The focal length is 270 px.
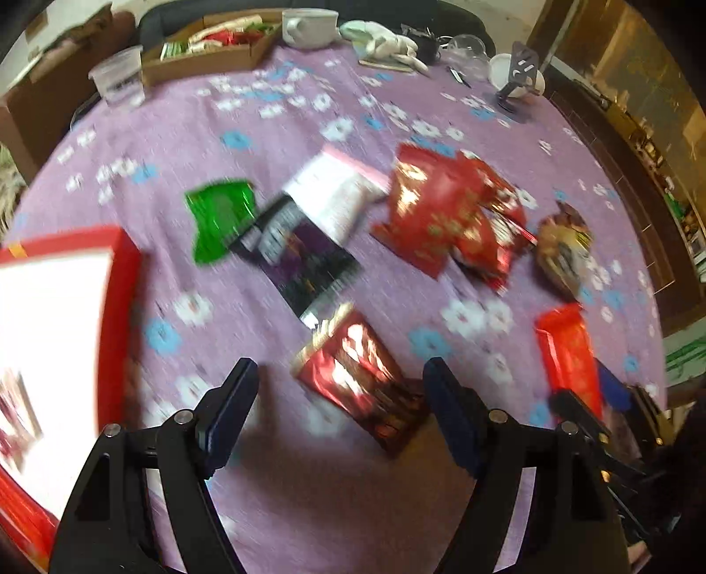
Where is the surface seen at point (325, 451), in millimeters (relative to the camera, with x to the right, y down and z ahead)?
(-7, 78, 114)

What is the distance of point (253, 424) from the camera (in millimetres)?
115

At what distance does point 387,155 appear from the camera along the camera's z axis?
18.6 centimetres

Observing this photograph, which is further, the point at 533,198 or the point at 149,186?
the point at 533,198

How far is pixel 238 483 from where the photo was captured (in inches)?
3.97

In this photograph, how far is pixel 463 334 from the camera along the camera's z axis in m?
0.146

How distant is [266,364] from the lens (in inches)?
5.02

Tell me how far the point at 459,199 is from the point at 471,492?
6.50 inches

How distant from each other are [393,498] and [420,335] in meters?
0.091

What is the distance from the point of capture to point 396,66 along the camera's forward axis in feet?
0.927

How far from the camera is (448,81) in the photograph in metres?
0.299

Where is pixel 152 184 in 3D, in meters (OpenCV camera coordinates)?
(-0.141, -0.079, 0.159)

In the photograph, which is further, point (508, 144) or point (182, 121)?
point (508, 144)

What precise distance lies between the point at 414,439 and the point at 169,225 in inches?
7.53

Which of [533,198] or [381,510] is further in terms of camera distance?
[533,198]

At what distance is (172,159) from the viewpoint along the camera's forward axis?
170 millimetres

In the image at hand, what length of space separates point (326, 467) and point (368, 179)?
164 millimetres

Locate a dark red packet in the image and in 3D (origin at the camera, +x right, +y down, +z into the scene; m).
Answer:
(358, 375), at (0.009, 0.040, 0.121)
